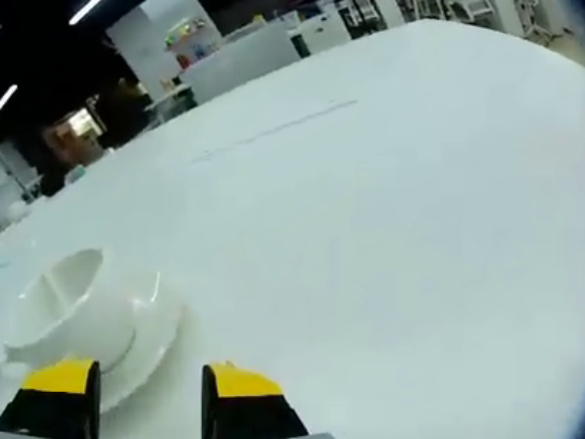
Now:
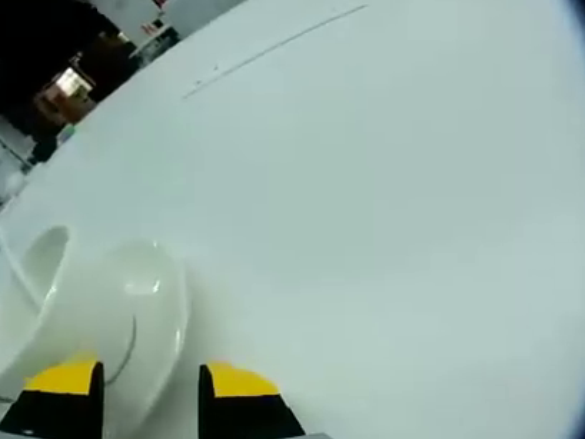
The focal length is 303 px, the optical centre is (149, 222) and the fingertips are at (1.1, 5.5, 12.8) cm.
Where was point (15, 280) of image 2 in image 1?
[43, 282]
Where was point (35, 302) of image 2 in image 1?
[57, 302]
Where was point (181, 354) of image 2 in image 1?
[158, 369]
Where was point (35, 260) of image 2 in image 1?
[66, 269]
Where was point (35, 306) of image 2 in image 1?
[57, 306]
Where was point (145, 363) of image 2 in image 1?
[126, 373]
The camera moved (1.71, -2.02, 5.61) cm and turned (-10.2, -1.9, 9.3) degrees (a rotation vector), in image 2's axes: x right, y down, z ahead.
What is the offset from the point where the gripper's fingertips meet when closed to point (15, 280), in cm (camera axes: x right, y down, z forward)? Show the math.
In image 1: (43, 282)
Lens distortion: too large to triangulate
Estimated depth ≈ 17.8 cm
Right of the camera ≈ -8.7 cm
Down from the camera ≈ 3.8 cm
From the fingertips = (right, down, depth) − fingertips = (-8.7, 3.8, 17.8) − (1.1, 5.5, 12.8) = (-9.8, -1.7, 5.0) cm
Is that point where the fingertips would close? no
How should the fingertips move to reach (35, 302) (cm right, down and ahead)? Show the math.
In image 1: (57, 302)
Lens distortion: too large to triangulate
Estimated depth ≈ 17.0 cm
Right of the camera ≈ -7.0 cm
Down from the camera ≈ 4.9 cm
From the fingertips = (right, down, depth) − fingertips = (-7.0, 4.9, 17.0) − (1.1, 5.5, 12.8) = (-8.1, -0.6, 4.2) cm
Is that point where the fingertips would close? no
